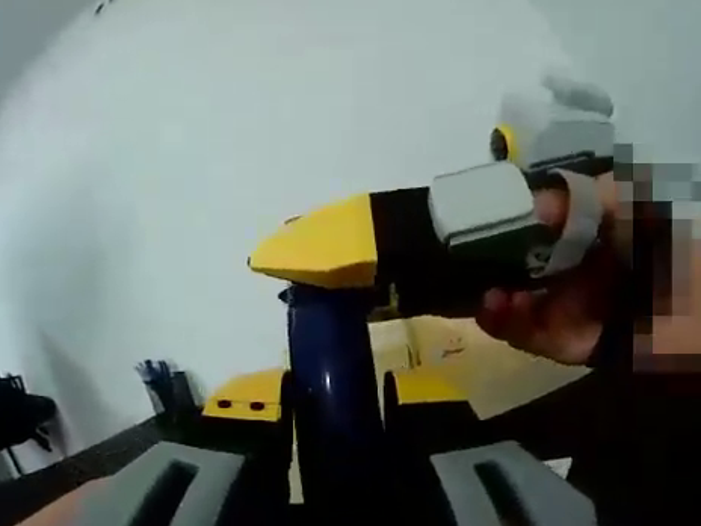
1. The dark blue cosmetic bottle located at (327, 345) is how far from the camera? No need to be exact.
approximately 5 inches
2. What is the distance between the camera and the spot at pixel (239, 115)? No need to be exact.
approximately 24 inches
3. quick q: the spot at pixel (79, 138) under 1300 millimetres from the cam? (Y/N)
Y
